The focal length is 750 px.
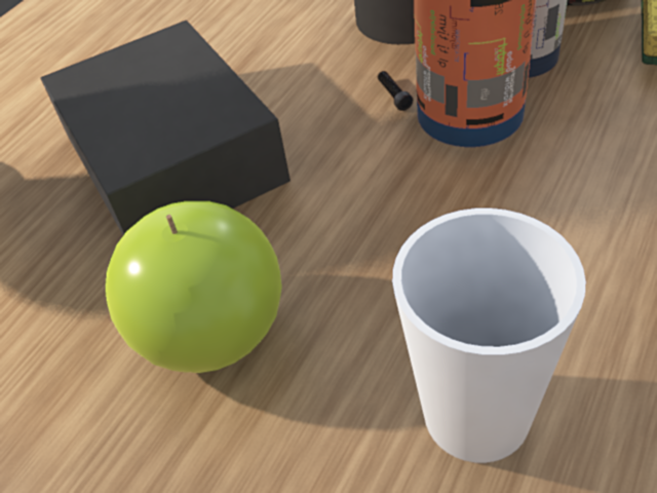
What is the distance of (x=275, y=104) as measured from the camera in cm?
51.5

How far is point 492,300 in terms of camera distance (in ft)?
1.05

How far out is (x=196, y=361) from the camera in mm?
337

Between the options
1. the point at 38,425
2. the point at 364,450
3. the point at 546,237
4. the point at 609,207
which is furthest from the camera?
the point at 609,207

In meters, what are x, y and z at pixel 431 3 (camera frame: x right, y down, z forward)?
(0.056, -0.131, 0.404)

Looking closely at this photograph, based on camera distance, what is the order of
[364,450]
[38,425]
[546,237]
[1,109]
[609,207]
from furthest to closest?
[1,109], [609,207], [38,425], [364,450], [546,237]

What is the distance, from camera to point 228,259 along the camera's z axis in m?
0.33

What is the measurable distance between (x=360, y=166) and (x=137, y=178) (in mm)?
137

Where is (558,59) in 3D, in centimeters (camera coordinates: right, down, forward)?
(15.8, -12.8, 51.4)

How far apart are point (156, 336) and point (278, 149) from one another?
0.505ft

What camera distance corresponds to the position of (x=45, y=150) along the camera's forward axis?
0.51 m

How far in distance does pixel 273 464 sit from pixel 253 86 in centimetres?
28.9

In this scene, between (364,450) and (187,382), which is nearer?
(364,450)

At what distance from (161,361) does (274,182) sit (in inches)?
5.99

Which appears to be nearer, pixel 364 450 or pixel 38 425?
pixel 364 450

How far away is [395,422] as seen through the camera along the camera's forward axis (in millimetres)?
344

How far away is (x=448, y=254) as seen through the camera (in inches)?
11.85

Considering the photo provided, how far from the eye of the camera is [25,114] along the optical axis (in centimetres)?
54.0

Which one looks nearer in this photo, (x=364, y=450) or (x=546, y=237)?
(x=546, y=237)

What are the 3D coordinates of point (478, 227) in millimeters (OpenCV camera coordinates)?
(59, -7, 294)

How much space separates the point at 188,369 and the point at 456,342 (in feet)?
0.47

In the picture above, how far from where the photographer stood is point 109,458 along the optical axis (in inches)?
13.70
